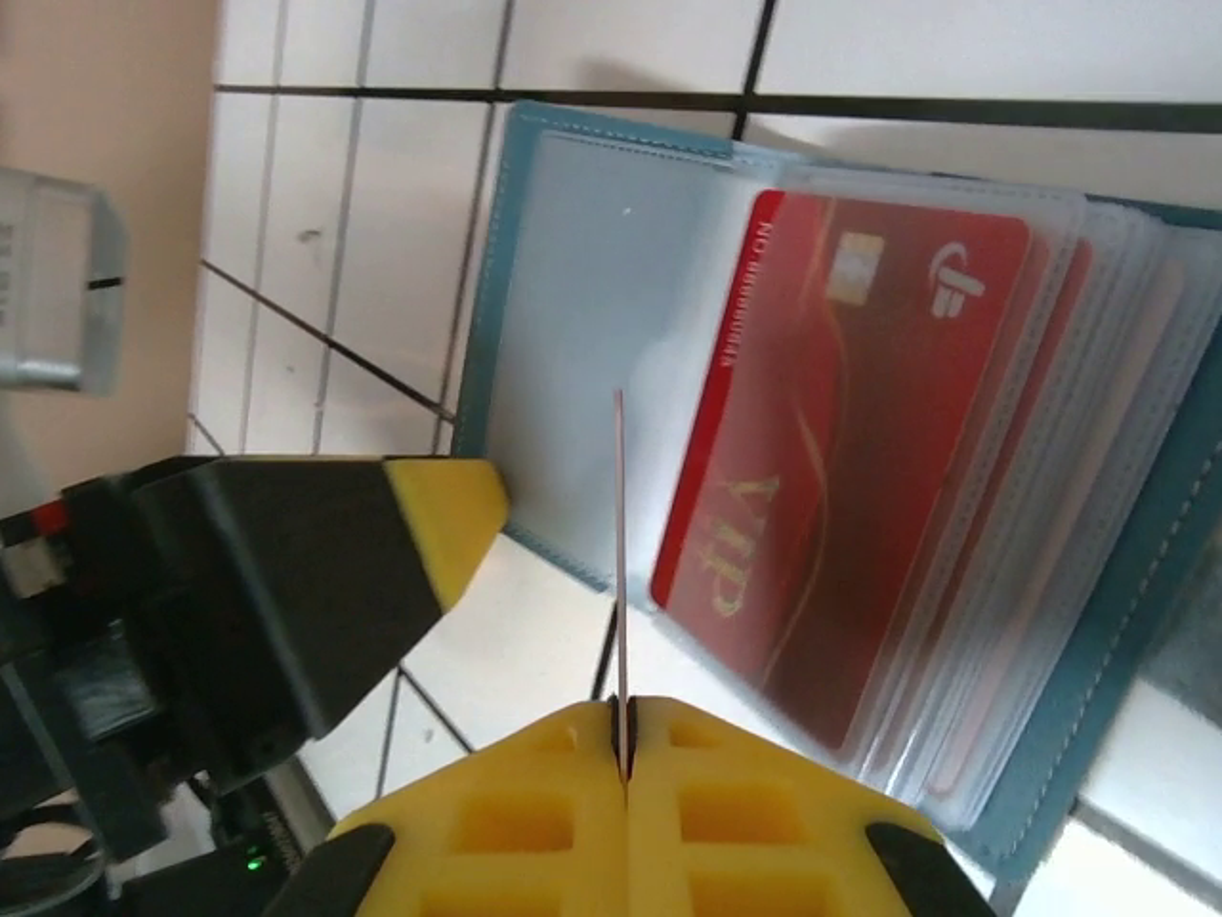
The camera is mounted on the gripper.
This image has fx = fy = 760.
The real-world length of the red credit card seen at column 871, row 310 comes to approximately 0.085 meters.
